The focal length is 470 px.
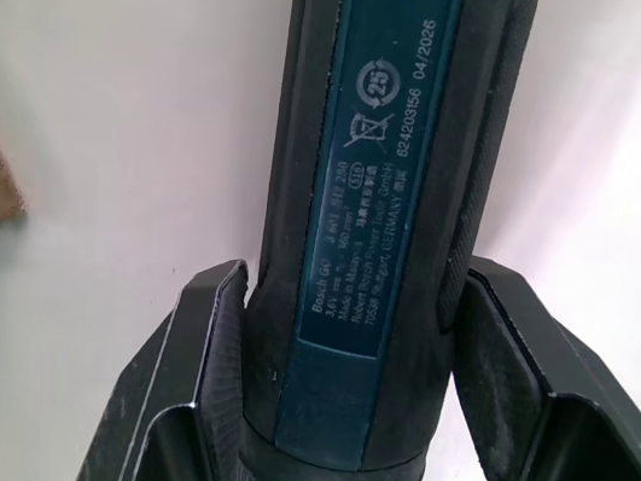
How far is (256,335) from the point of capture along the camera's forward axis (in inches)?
3.26

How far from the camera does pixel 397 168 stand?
6.7 cm

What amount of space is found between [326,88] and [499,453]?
58 mm

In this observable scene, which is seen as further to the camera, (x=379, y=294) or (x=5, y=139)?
(x=5, y=139)

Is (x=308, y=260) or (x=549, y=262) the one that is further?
(x=549, y=262)

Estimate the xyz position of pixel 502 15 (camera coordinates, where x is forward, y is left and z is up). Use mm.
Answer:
(63, -24, 30)

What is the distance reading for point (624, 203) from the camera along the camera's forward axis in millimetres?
99

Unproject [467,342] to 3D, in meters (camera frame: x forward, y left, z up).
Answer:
(0.080, -0.025, -0.017)

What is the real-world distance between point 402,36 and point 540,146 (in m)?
0.047

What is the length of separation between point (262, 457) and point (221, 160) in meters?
0.060

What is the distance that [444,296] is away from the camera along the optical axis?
0.247 feet

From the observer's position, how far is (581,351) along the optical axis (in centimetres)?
6.6

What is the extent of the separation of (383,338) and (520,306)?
0.069ft

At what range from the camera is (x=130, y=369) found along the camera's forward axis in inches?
2.52

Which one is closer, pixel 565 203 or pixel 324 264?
pixel 324 264

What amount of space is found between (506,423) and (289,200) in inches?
1.78

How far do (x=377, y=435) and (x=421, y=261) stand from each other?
0.107 ft

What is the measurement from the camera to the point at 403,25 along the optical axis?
0.204 ft

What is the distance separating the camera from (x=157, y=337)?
0.224ft

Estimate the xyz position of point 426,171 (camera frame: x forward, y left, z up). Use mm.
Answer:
(67, -15, 10)

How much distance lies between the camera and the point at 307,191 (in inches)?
2.78
